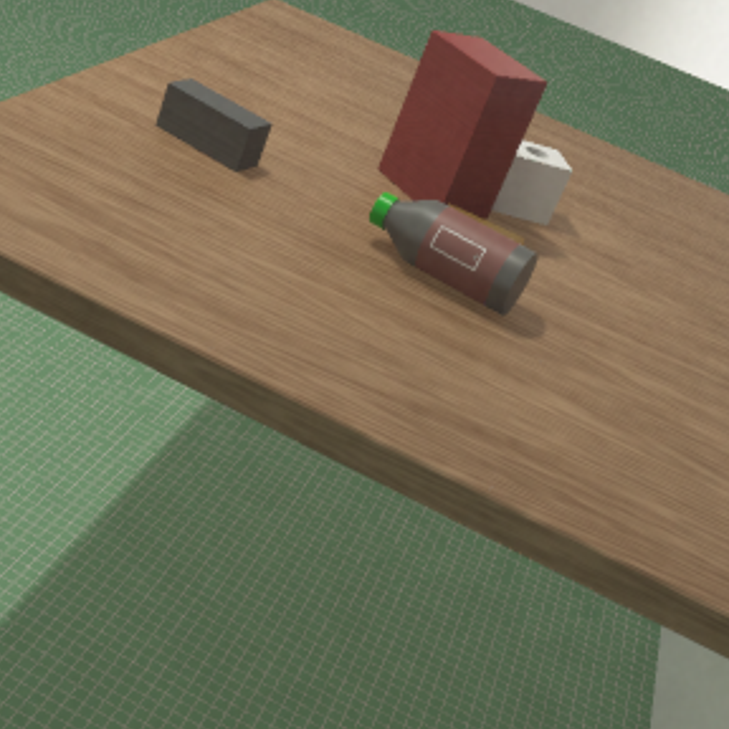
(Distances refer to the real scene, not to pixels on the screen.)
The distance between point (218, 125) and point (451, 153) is 9 inches.
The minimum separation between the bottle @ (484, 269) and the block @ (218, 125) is 5 inches.
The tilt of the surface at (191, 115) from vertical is 1°.
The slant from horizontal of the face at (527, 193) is 90°.
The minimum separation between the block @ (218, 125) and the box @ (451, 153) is 6 inches.
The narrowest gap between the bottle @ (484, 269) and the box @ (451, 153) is 3 inches.
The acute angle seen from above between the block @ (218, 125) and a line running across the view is 30°.
